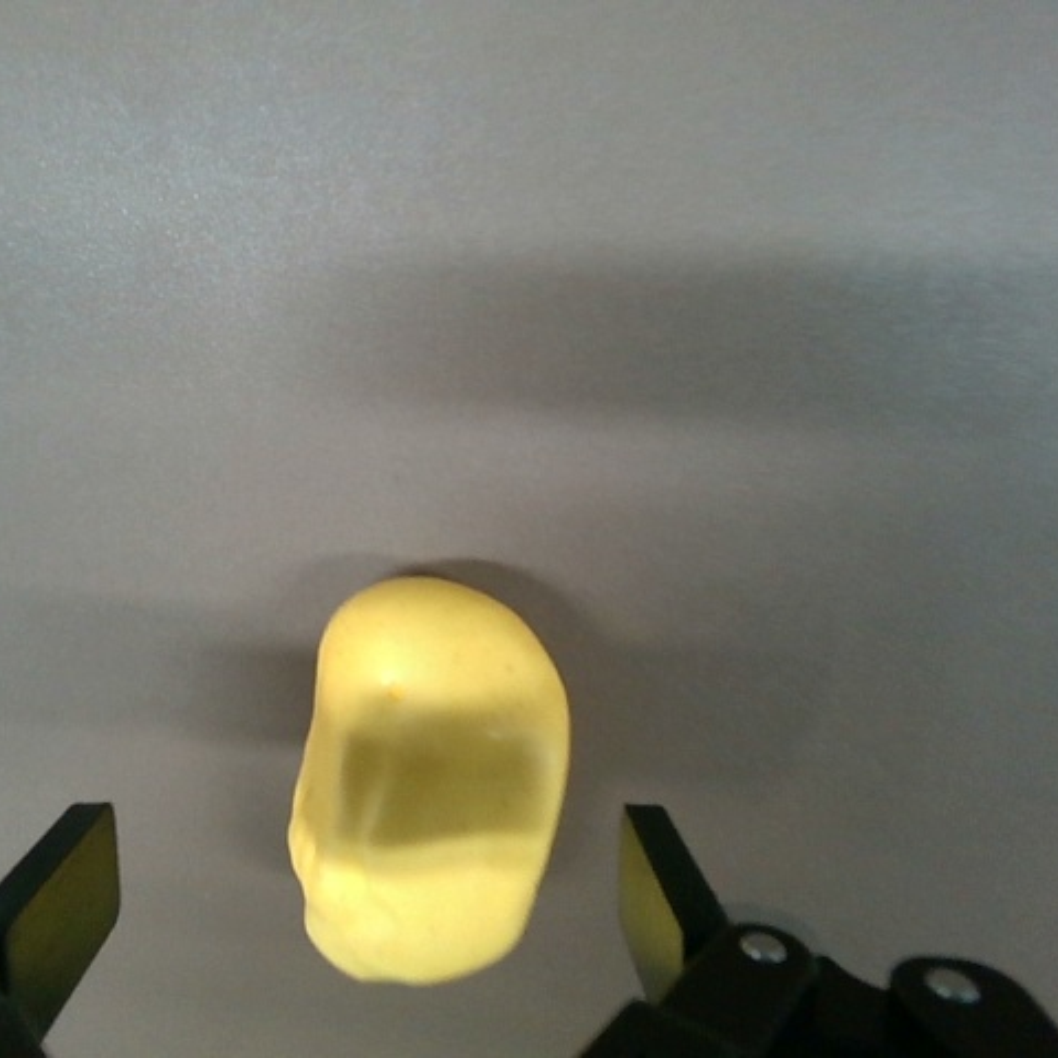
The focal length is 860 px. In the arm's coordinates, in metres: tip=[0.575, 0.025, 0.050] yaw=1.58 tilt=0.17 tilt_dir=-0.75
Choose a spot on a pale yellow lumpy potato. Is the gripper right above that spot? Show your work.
Pale yellow lumpy potato: at (428, 794)
Where the gripper would land: (369, 861)
Gap right in the image ≈ 0.012 m
Gap up in the image ≈ 0.015 m
Image right, in the arm's axes = (cos(yaw), sin(yaw)) = (cos(1.58), sin(1.58)) = (-0.009, 1.000)
Image up, in the arm's axes = (-sin(yaw), cos(yaw)) = (-1.000, -0.009)
Move = gap right × image right + gap up × image up = 0.012 × (-0.009, 1.000) + 0.015 × (-1.000, -0.009) = (-0.015, 0.012) m
Target = tip + move = (0.575, 0.025) + (-0.015, 0.012) = (0.560, 0.037) m
Distance to move = √((-0.015)² + 0.012²) = 0.019 m
Lined up (within 0.02 m)? 0.019 < 0.02, so yes
